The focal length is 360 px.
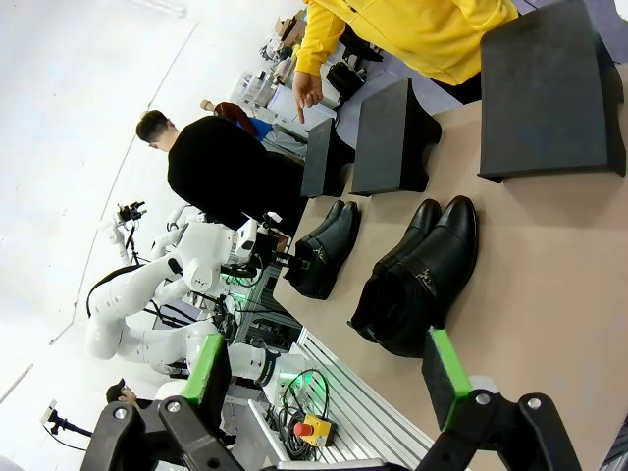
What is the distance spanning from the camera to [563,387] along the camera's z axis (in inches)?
11.96

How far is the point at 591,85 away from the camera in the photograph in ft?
0.968

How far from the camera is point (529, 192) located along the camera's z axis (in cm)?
44.7

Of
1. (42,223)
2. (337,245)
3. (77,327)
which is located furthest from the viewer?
(77,327)

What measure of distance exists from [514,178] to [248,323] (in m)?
1.953

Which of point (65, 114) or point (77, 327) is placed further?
point (77, 327)

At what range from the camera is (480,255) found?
50.1cm

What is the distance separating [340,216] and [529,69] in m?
0.600

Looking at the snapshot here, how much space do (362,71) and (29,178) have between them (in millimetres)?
5112

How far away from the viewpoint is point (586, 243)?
13.35 inches

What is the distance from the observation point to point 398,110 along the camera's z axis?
0.692 metres

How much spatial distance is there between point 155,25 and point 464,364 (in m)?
6.109

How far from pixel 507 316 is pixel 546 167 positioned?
0.198 metres

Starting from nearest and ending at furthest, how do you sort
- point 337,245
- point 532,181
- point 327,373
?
1. point 532,181
2. point 337,245
3. point 327,373

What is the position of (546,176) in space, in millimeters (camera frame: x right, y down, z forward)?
(326, -93, 424)

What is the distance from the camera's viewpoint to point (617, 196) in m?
0.310

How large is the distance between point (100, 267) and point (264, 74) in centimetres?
402.2

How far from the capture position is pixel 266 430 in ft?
3.681

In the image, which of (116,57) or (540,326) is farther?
(116,57)

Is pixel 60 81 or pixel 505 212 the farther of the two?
pixel 60 81

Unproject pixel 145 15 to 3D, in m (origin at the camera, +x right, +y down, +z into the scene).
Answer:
(-2.702, -3.610, 4.402)

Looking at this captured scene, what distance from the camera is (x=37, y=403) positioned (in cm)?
264.7

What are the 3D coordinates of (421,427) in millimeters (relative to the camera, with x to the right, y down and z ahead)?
(159, 279, 469)
